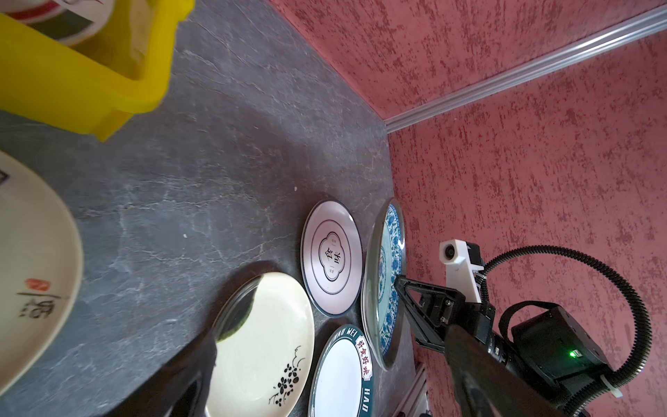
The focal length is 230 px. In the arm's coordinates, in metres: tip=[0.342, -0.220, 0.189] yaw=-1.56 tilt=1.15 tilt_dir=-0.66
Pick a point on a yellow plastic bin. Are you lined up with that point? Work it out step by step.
Yellow plastic bin: pixel (56, 74)
Spot straight below the gripper: (149, 319)
Offset right in the image ~ -0.090 m
Offset up in the image ~ 0.103 m
Image right, in the arm's axes = (cos(yaw), sin(yaw)) = (cos(-1.56), sin(-1.56)) = (0.011, -1.000)
Image up, in the arm's axes = (-sin(yaw), cos(yaw)) = (1.000, 0.011)
Move = offset right * image right + offset up * image up = -0.090 * (0.011, -1.000) + 0.103 * (1.000, 0.011) = (0.102, 0.091) m
Goal = tip + move = (0.342, -0.220) + (0.102, 0.091) = (0.444, -0.129) m
Distance to move = sqrt(0.102**2 + 0.091**2) = 0.137 m
Lined up (within 0.02 m)? 0.137 >= 0.02, so no
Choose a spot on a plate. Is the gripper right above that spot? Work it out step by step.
Plate: pixel (265, 327)
Spot straight below the gripper: (149, 319)
Offset right in the image ~ 0.118 m
Offset up in the image ~ -0.017 m
Image right, in the arm's axes = (cos(yaw), sin(yaw)) = (cos(-1.56), sin(-1.56)) = (0.011, -1.000)
Image up, in the arm's axes = (-sin(yaw), cos(yaw)) = (1.000, 0.011)
Move = offset right * image right + offset up * image up = 0.118 * (0.011, -1.000) + (-0.017) * (1.000, 0.011) = (-0.016, -0.118) m
Goal = tip + move = (0.342, -0.220) + (-0.016, -0.118) = (0.326, -0.338) m
Distance to move = sqrt((-0.016)**2 + (-0.118)**2) = 0.119 m
Lined up (within 0.02 m)? 0.119 >= 0.02, so no
